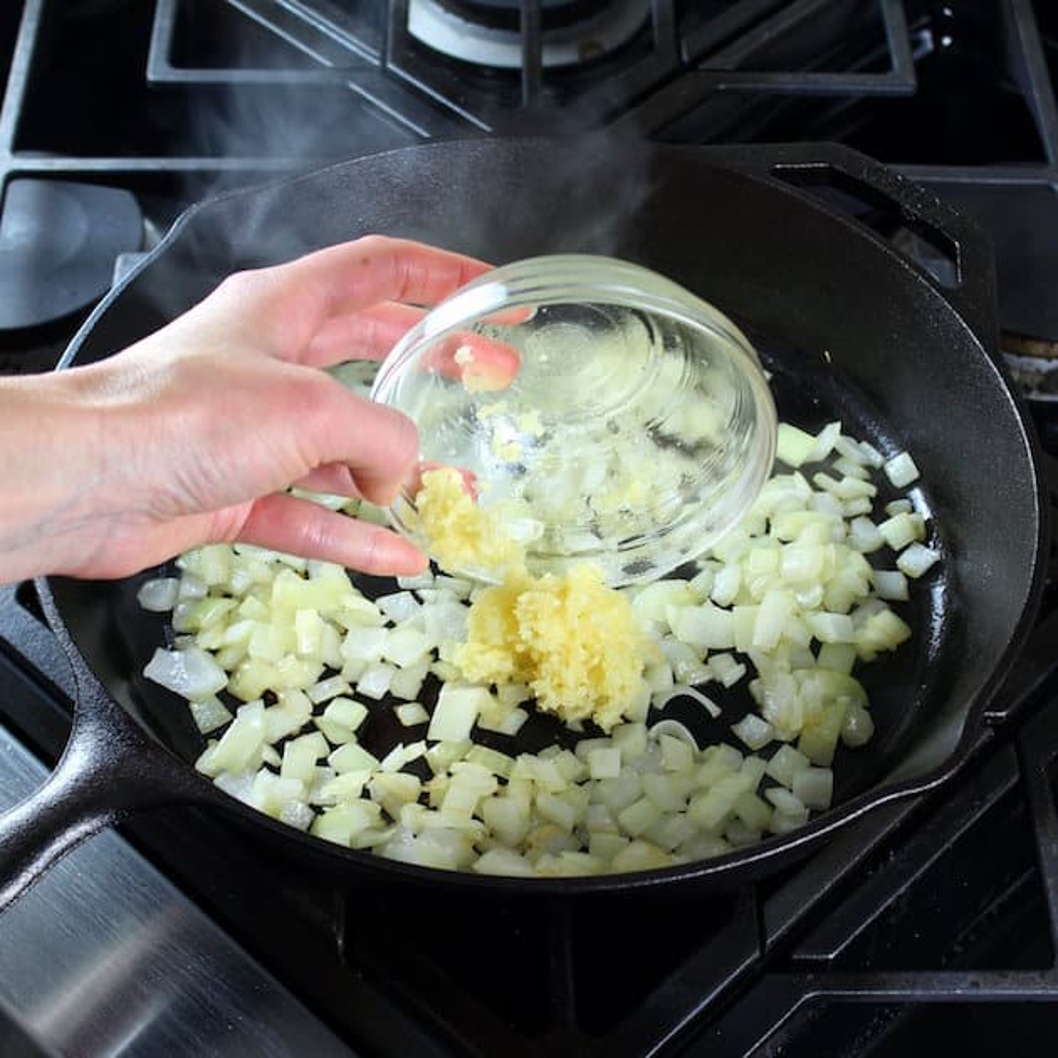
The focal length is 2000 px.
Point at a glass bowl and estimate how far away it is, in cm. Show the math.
Position in the image: (586, 412)
Edge pixels: (392, 351), (768, 472)
Apparent size = √((768 - 392)² + (472 - 351)²) = 395 px
True size ≈ 10.8 cm
Depth = focal length · true size / apparent size = 2000 · 10.8 / 395 = 54.7 cm
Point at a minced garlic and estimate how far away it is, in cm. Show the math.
Position in the image: (536, 615)
Edge pixels: (419, 494), (627, 709)
Apparent size = √((627 - 419)² + (709 - 494)²) = 299 px
True size ≈ 8.0 cm
Depth = focal length · true size / apparent size = 2000 · 8.0 / 299 = 53.5 cm
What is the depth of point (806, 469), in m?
0.607
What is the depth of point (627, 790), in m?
0.534
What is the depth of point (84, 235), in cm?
62.1
